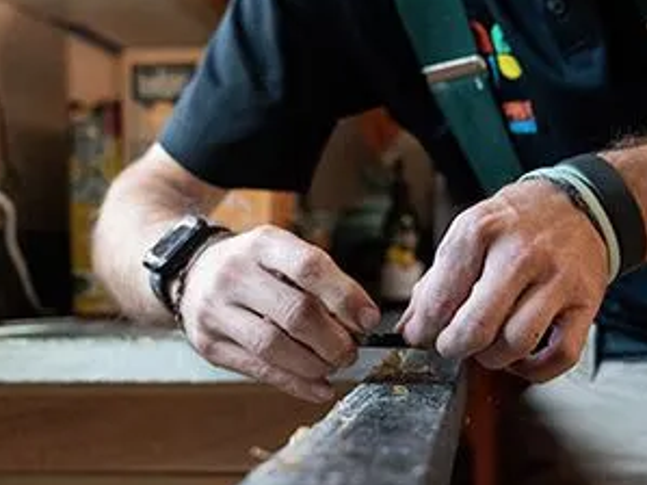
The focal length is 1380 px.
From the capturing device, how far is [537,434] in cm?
117

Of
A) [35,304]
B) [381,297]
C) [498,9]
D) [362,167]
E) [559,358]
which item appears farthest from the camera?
[362,167]

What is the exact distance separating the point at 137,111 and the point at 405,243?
51 centimetres

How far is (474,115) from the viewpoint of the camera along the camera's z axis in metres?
1.07

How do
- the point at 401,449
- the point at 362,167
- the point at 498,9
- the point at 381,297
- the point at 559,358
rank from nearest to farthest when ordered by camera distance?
1. the point at 401,449
2. the point at 559,358
3. the point at 498,9
4. the point at 381,297
5. the point at 362,167

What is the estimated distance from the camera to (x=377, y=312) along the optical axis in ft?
2.64

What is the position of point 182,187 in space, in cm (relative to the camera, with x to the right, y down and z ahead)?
(-12, -5, 117)

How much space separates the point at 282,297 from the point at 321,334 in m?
0.03

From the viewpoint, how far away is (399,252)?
6.67 feet

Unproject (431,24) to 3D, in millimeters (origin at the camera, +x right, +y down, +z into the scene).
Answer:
(84, -169, 1063)

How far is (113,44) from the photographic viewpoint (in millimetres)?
2050

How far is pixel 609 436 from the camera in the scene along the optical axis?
3.63ft

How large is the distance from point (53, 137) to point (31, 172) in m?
0.11

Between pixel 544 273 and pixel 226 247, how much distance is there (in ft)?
0.77

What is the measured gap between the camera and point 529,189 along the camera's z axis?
72 centimetres

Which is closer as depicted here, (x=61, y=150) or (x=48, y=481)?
(x=48, y=481)

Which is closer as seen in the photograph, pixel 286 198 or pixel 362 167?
pixel 286 198

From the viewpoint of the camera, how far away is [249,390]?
123cm

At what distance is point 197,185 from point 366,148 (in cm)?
144

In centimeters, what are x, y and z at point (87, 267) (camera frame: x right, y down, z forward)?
(-29, 3, 169)

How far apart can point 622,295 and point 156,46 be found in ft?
3.66

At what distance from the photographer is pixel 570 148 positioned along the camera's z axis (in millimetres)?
1058

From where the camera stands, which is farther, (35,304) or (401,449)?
(35,304)
